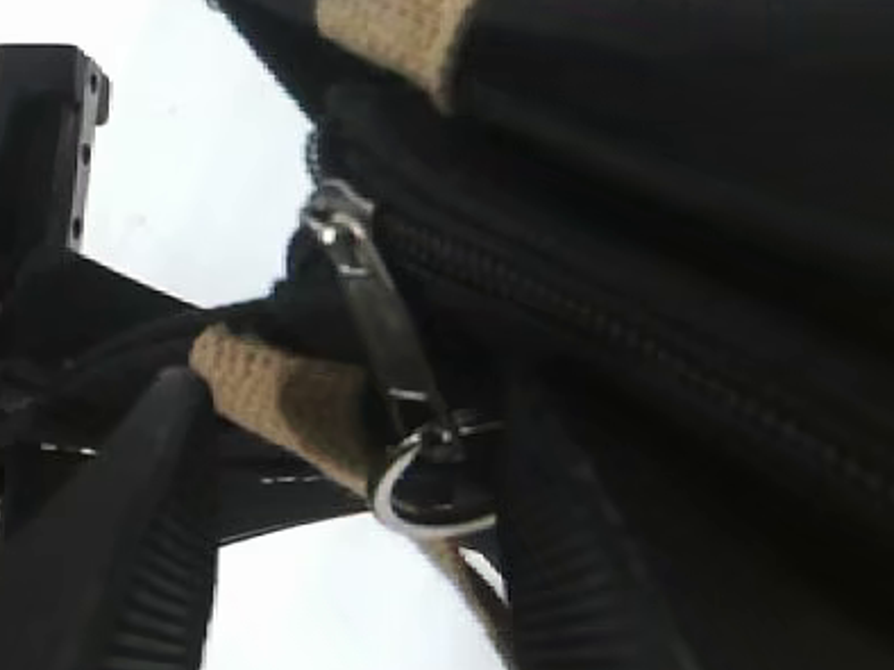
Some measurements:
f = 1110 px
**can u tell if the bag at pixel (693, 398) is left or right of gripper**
right

